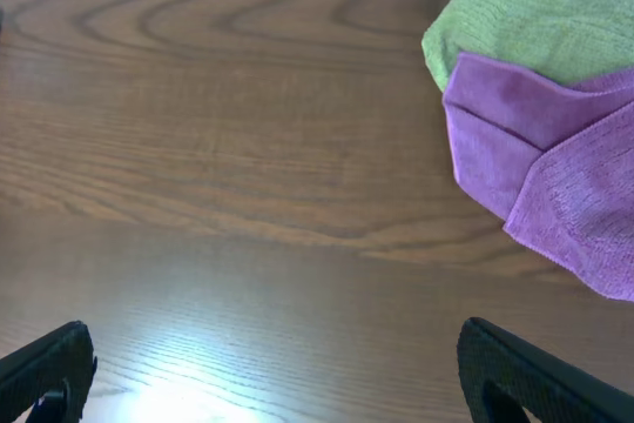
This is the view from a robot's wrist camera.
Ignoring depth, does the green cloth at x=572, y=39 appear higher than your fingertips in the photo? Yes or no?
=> Yes
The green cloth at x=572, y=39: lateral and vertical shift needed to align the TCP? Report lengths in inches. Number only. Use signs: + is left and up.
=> (-10.0, +2.7)
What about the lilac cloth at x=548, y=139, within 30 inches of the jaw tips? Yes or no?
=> Yes
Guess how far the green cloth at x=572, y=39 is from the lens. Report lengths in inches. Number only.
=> 12.5
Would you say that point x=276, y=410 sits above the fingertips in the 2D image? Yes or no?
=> No
